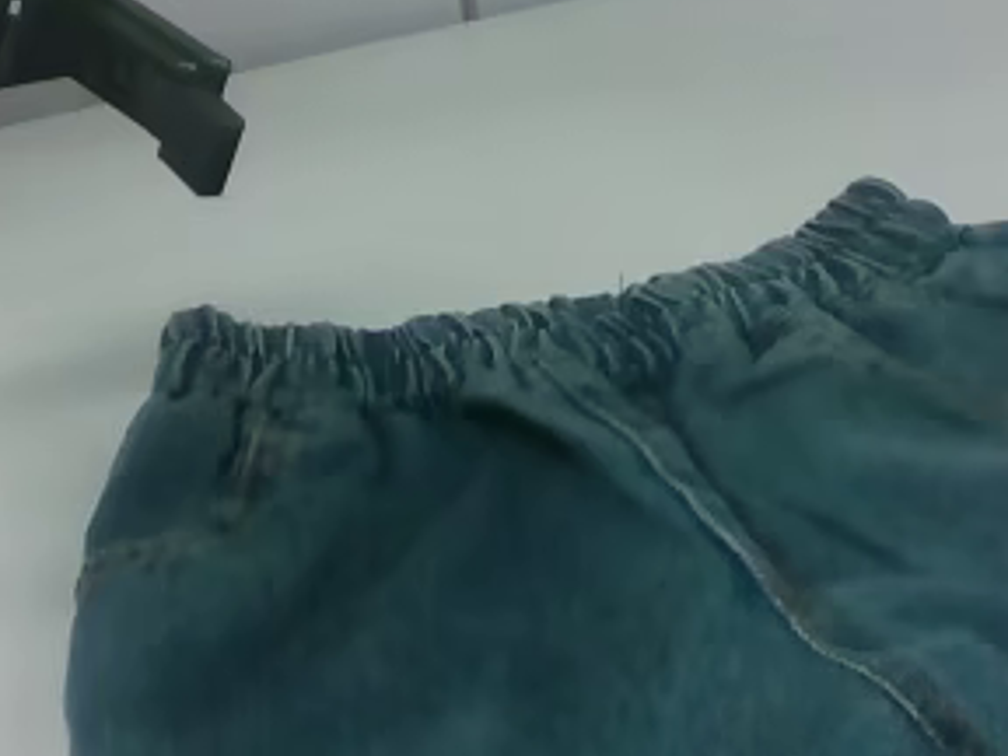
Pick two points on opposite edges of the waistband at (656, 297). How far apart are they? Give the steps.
Physical span ~ 24.0 cm
Opposite edges: (163, 393), (957, 239)
Span in the image = sqrt((957 - 163)**2 + (393 - 239)**2) = 809 px
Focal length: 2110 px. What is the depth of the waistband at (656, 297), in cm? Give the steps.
Depth = focal length * physical span / span in the image = 2110 * 24.0 / 809 = 62.6 cm
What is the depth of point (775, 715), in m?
0.454
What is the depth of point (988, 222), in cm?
67.2
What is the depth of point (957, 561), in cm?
49.8
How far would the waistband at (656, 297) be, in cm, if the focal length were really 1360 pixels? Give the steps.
Depth = focal length * physical span / span in the image = 1360 * 24.0 / 809 = 40.3 cm
